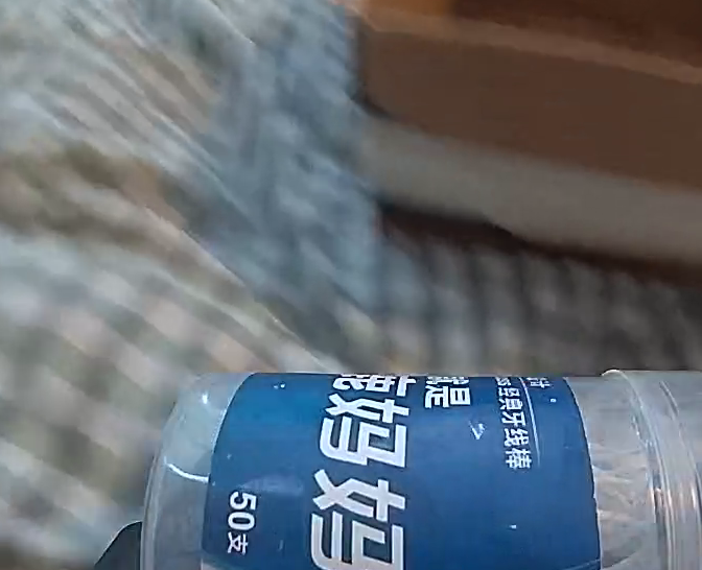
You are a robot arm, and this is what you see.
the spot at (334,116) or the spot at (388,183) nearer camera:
the spot at (388,183)
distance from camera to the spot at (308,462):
8.0 centimeters
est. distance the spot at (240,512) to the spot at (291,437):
1.2 centimeters
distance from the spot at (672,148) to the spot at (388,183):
10.6 centimeters
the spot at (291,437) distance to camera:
8.4 centimeters
